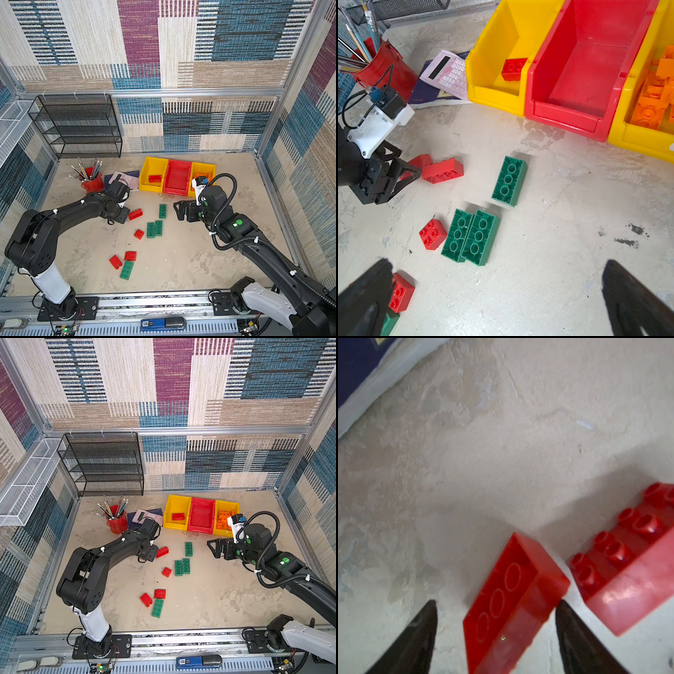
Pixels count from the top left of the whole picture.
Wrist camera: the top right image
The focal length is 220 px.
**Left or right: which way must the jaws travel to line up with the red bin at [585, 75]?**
right

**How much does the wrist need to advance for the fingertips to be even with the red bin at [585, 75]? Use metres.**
0.300

